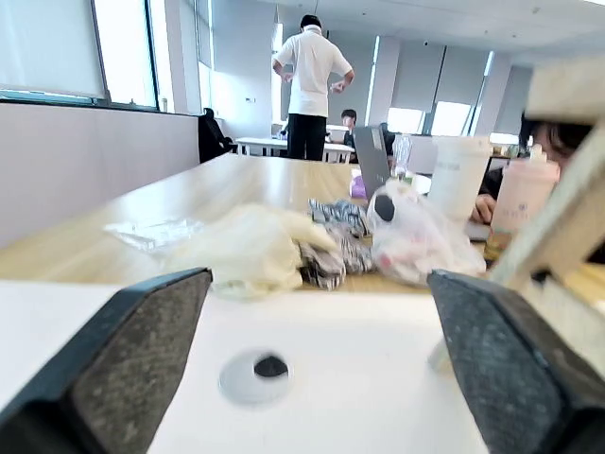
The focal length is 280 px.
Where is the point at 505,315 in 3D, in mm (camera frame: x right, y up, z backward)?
(41, -14, -61)

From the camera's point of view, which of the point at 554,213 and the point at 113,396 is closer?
the point at 113,396

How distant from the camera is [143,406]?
0.204 ft

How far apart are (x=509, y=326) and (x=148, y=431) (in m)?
0.081

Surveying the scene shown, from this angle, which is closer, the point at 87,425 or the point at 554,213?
the point at 87,425

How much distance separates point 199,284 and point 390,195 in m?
0.429

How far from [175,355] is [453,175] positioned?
21.84 inches

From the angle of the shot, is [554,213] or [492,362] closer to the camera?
[492,362]

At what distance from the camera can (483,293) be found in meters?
0.069

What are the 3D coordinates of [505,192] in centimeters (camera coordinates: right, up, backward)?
(36.9, 10.6, -54.4)

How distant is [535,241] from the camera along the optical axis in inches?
6.54

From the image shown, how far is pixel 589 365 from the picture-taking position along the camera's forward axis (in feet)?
0.171

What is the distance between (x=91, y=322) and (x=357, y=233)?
0.482 metres

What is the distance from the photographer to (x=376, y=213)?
489 mm

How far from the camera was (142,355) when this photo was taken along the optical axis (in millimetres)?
62

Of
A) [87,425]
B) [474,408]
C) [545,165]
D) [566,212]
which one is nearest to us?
[87,425]

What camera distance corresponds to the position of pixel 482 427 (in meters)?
0.067

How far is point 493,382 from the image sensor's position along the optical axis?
0.206 feet

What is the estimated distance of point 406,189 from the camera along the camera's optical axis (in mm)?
474

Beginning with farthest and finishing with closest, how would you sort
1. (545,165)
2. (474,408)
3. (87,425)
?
(545,165) > (474,408) > (87,425)

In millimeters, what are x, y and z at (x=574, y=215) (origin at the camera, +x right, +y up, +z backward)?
(137, 17, -149)
